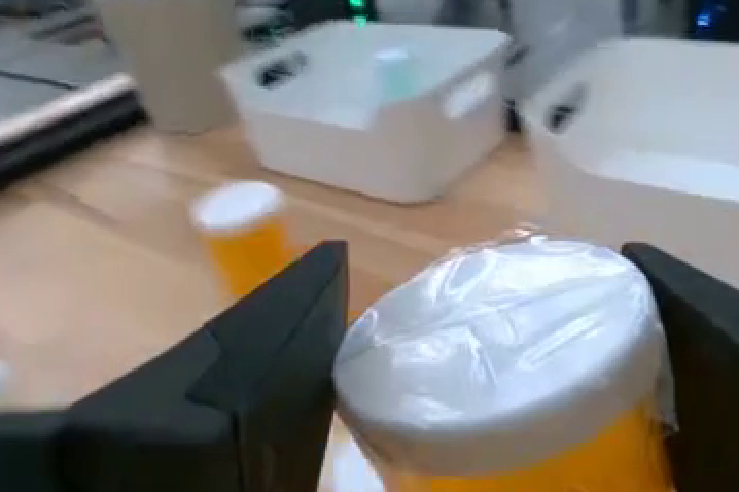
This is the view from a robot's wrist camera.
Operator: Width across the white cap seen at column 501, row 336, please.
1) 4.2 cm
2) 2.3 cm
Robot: 1
